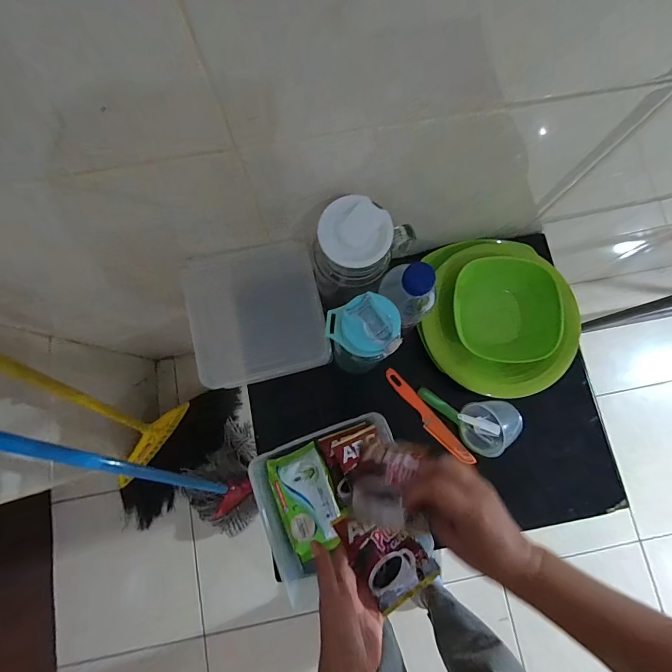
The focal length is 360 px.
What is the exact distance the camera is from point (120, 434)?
2.544ft

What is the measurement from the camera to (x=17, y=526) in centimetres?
85.3

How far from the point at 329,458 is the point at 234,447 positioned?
0.545 m

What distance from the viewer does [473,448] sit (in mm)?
521

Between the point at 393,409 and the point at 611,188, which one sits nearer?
the point at 393,409

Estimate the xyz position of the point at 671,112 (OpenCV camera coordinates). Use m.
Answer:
(1.023, -0.682, 1.095)

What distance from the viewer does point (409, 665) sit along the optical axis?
68.5 cm

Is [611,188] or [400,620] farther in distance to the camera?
[611,188]

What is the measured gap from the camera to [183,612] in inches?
36.06

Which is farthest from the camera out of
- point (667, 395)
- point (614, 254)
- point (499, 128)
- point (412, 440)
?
point (614, 254)

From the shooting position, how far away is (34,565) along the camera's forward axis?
0.876 meters

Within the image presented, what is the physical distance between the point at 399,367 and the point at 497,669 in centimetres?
50.8

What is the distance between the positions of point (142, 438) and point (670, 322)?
1503 millimetres

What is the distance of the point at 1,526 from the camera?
82.0 centimetres

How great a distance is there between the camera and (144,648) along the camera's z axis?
2.988ft

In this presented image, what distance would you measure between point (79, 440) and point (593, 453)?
2.890 ft

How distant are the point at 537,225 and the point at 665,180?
992 millimetres

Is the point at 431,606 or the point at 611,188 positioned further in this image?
the point at 611,188

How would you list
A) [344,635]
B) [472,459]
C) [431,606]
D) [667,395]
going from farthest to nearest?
[667,395], [431,606], [472,459], [344,635]

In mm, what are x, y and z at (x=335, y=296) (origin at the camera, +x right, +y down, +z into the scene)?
(-1, -55, 499)

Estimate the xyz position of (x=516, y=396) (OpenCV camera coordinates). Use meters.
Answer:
(0.266, 0.090, 0.531)

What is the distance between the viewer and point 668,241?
111.1 cm

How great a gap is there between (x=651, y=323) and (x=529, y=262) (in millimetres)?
898
